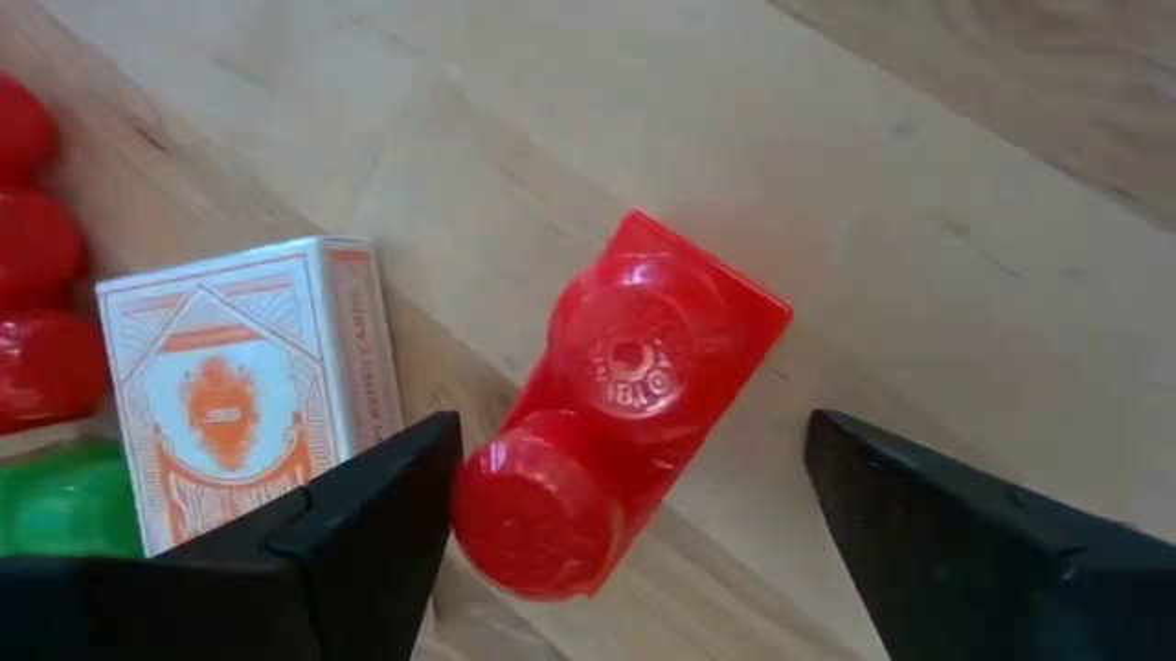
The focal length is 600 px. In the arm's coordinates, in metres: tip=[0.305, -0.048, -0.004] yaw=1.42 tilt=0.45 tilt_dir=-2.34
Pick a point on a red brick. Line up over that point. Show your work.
Red brick: pixel (616, 414)
Going straight down, the gripper lands at: (647, 439)
Gap right in the image ≈ 0.002 m
Gap up in the image ≈ 0.009 m
Image right, in the arm's axes = (cos(yaw), sin(yaw)) = (cos(1.42), sin(1.42)) = (0.150, 0.989)
Image up, in the arm's axes = (-sin(yaw), cos(yaw)) = (-0.989, 0.150)
Move = gap right * image right + gap up * image up = 0.002 * (0.150, 0.989) + 0.009 * (-0.989, 0.150) = (-0.009, 0.003) m
New position = tip + move = (0.305, -0.048) + (-0.009, 0.003) = (0.296, -0.045) m
Length of the move = sqrt((-0.009)^2 + 0.003^2) = 0.009 m
Lined up before the move (within 0.02 m)? 0.009 < 0.02, so yes
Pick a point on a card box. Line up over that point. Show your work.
Card box: pixel (241, 388)
Going straight down, the gripper lands at: (647, 439)
Gap right in the image ≈ -0.087 m
Gap up in the image ≈ 0.006 m
Image right, in the arm's axes = (cos(yaw), sin(yaw)) = (cos(1.42), sin(1.42)) = (0.150, 0.989)
Image up, in the arm's axes = (-sin(yaw), cos(yaw)) = (-0.989, 0.150)
Move = gap right * image right + gap up * image up = -0.087 * (0.150, 0.989) + 0.006 * (-0.989, 0.150) = (-0.019, -0.085) m
New position = tip + move = (0.305, -0.048) + (-0.019, -0.085) = (0.286, -0.133) m
Length of the move = sqrt((-0.019)^2 + (-0.085)^2) = 0.087 m
Lined up before the move (within 0.02 m)? 0.087 >= 0.02, so no
